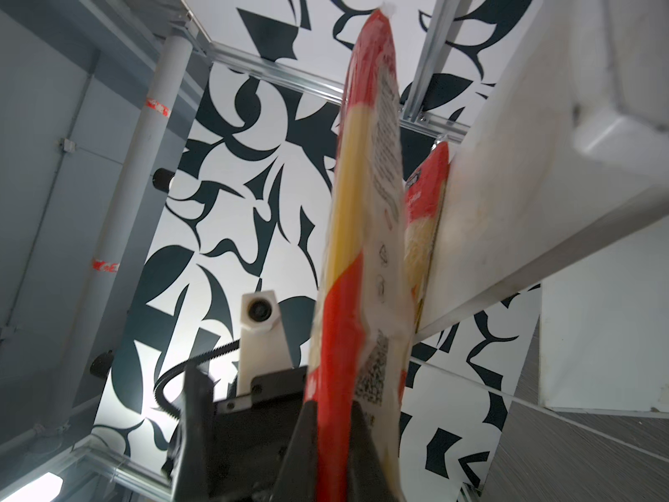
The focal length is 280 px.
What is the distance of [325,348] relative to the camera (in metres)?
0.081

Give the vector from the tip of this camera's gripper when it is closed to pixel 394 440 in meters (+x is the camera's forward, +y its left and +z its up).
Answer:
(0.003, -0.021, -0.010)

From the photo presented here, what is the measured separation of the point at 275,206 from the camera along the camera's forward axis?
71.9cm

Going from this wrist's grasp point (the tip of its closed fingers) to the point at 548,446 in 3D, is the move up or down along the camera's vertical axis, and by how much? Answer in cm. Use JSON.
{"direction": "down", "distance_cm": 25.7}

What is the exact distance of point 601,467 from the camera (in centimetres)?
37.7

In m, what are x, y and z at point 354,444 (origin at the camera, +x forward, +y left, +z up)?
(0.071, -0.005, -0.046)

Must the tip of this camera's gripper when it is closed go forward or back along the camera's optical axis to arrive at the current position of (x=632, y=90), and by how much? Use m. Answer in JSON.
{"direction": "back", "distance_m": 0.031}

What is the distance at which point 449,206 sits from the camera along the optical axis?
264 mm

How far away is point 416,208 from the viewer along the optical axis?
1.009 ft

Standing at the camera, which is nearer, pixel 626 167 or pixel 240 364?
pixel 626 167

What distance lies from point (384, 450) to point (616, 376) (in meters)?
0.269

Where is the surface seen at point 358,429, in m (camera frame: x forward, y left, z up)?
(0.076, -0.007, -0.045)

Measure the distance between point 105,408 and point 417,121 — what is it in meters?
1.050

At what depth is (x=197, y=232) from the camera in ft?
2.396

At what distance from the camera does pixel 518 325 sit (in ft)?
2.182

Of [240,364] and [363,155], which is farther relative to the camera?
[240,364]

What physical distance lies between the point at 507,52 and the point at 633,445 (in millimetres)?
543

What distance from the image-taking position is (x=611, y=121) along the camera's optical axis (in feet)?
0.204

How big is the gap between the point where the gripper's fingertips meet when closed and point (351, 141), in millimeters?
91

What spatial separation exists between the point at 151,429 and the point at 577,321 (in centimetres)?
92.2

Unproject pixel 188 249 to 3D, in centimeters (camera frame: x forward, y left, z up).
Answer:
(73.0, 37.7, 0.5)

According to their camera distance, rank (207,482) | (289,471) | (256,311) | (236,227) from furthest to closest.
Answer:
(236,227) > (256,311) > (207,482) > (289,471)

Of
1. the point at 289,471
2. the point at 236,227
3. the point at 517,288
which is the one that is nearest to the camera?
the point at 289,471

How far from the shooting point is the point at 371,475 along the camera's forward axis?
6.1 centimetres

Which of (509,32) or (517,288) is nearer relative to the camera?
(517,288)

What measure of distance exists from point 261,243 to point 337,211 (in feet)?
2.131
